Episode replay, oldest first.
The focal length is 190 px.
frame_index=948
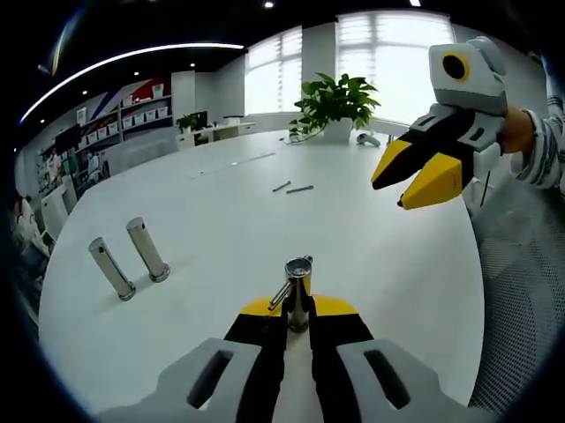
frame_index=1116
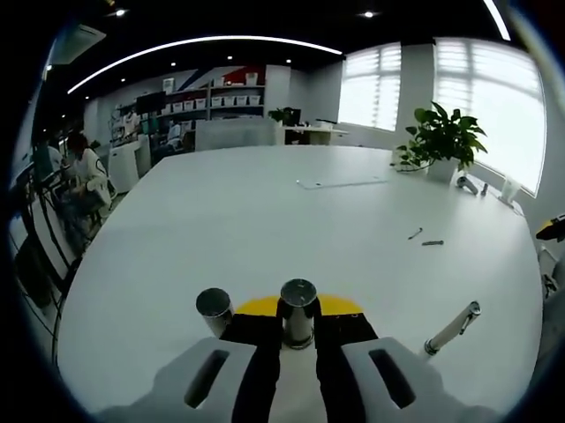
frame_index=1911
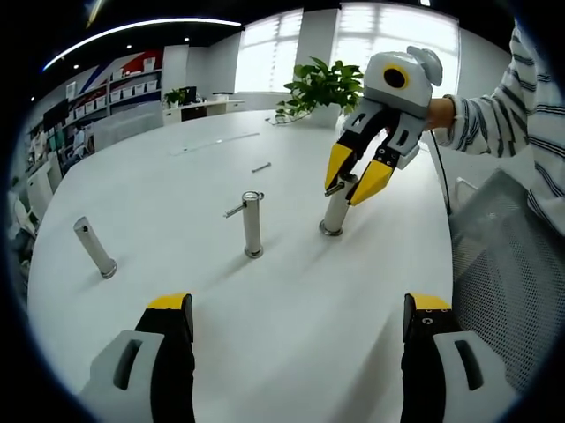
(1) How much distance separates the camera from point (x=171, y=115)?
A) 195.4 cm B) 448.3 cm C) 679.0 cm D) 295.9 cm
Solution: A) 195.4 cm
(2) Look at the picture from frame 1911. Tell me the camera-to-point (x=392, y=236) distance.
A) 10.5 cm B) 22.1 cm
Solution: B) 22.1 cm
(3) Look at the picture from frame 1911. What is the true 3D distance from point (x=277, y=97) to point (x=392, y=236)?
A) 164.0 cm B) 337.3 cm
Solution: B) 337.3 cm
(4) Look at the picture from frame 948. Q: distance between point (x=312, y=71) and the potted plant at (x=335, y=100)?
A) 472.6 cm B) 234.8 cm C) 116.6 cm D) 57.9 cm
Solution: B) 234.8 cm
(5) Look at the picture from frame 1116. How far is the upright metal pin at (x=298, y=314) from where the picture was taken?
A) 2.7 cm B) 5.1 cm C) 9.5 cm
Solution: C) 9.5 cm
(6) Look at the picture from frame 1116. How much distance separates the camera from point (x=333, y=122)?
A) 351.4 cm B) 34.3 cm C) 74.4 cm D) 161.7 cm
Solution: A) 351.4 cm
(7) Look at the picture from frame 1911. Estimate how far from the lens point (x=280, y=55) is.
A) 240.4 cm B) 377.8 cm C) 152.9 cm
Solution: A) 240.4 cm
